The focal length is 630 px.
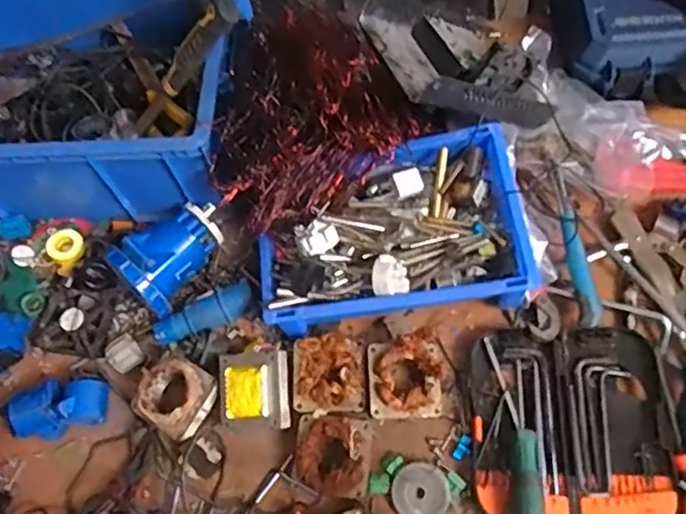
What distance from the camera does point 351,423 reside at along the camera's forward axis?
68.3cm

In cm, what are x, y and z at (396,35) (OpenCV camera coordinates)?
(7.2, -29.9, 84.5)

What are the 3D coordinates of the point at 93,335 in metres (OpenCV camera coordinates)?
(-0.311, 0.098, 0.782)

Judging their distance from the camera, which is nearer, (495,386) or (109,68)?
(495,386)

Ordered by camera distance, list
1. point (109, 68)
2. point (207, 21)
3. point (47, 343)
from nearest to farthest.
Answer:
point (207, 21), point (47, 343), point (109, 68)

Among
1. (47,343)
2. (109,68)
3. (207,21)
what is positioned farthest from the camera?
(109,68)

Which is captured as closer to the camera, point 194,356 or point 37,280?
point 194,356

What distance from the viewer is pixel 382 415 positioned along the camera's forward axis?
27.66 inches

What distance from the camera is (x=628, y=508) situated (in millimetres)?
644

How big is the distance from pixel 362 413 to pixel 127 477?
0.920 feet

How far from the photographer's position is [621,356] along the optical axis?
0.717 meters

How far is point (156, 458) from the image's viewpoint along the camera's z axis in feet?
2.406

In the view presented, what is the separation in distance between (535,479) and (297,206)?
39.9 cm

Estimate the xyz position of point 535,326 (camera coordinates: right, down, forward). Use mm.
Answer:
(228, 83, 746)

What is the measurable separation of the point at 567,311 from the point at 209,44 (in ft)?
1.742

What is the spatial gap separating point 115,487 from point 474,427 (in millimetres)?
411

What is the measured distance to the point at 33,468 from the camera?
0.741 m

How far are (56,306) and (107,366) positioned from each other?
107 mm

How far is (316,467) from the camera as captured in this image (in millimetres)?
679

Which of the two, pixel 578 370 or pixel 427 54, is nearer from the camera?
pixel 578 370

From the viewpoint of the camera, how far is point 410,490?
0.677m

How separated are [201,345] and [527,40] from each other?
0.556 metres

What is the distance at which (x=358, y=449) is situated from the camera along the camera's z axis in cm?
67.3
